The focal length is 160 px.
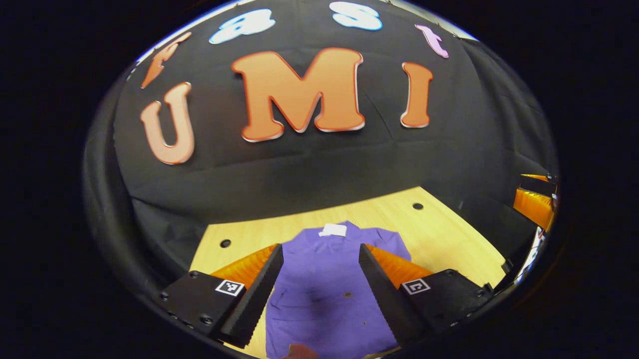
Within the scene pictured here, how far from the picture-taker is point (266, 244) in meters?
0.563

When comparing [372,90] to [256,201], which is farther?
[256,201]

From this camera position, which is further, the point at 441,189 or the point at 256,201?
the point at 441,189

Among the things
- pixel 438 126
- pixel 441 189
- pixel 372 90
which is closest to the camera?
pixel 372 90

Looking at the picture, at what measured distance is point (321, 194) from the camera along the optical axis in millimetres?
652

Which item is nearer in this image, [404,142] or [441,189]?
[404,142]

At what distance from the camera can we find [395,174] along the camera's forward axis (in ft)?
2.179

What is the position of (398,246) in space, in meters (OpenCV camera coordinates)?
(0.271, 0.250, 0.464)

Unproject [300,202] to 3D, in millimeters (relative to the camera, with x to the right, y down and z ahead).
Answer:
(-83, 97, 661)

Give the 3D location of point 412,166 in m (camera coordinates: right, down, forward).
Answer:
(0.427, -0.085, 0.651)

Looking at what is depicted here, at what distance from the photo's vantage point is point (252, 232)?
63.2cm

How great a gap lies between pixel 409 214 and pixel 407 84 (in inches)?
23.65

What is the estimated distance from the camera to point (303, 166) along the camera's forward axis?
550mm

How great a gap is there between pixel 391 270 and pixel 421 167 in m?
0.738

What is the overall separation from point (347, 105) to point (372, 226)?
0.510 meters

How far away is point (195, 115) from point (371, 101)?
57.7 cm

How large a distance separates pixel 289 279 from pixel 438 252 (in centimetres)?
52.4

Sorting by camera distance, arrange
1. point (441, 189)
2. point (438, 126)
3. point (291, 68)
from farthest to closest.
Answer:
1. point (441, 189)
2. point (438, 126)
3. point (291, 68)

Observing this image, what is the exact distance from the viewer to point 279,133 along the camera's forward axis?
1.458 ft

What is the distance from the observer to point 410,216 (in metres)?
0.611

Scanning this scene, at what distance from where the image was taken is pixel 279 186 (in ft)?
1.926

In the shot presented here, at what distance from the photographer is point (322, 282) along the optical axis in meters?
0.386

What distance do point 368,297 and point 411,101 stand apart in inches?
27.97
